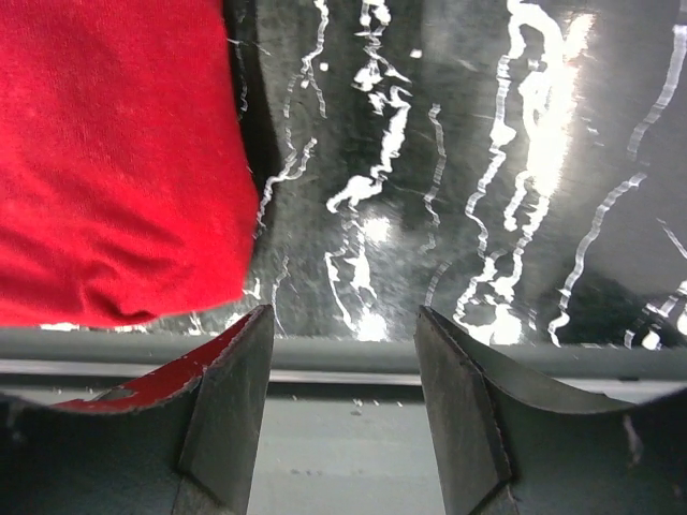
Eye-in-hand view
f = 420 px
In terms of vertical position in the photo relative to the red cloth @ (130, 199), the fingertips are further down.
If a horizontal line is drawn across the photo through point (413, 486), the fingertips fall above it.
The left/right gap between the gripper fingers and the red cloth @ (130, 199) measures 7 cm left.
